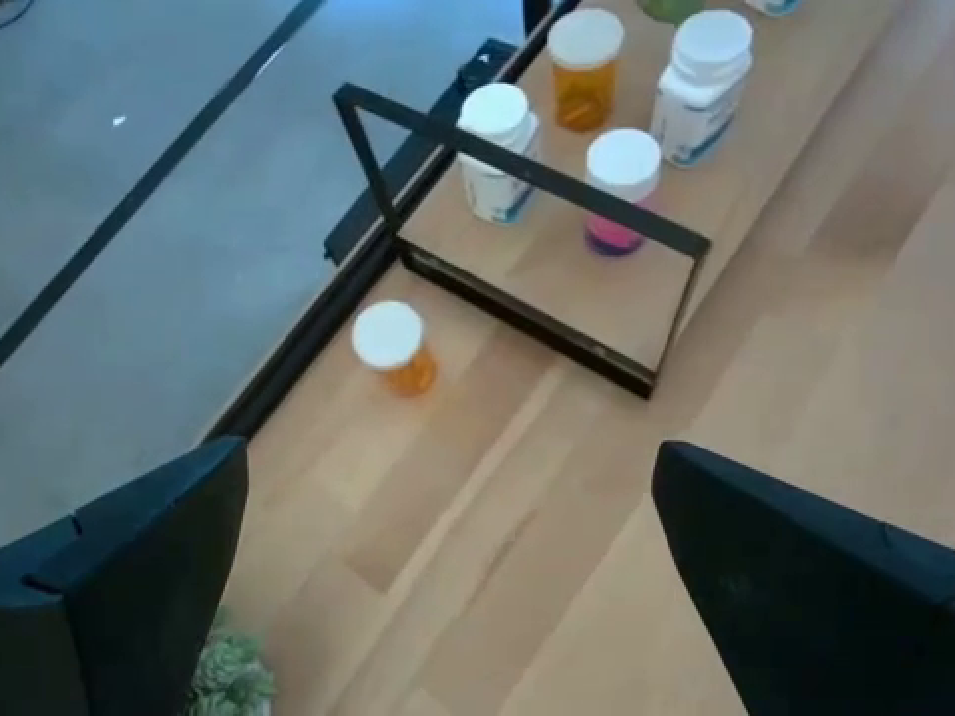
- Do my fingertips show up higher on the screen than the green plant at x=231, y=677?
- Yes.
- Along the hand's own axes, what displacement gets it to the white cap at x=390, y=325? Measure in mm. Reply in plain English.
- The TCP reaches the white cap at x=390, y=325 after a tool-frame translation of 13 mm left, 60 mm down and 293 mm forward.
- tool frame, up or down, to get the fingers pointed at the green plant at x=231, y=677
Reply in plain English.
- In the tool frame, the vertical direction toward the green plant at x=231, y=677 is down.
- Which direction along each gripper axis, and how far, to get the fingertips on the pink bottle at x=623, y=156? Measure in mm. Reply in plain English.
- The hand-frame displacement from the fingertips to the pink bottle at x=623, y=156 is 113 mm right, 43 mm up and 266 mm forward.
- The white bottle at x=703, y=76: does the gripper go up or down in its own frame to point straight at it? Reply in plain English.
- To aim directly at the white bottle at x=703, y=76, the end effector must shift, in its own frame, up.
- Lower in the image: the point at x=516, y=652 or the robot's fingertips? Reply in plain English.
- In the image, the point at x=516, y=652 appears lower than the robot's fingertips.
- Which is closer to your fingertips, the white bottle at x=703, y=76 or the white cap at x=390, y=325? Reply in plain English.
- Out of the white bottle at x=703, y=76 and the white cap at x=390, y=325, the TCP is closer to the white cap.
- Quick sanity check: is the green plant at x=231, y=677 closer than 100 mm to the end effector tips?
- No
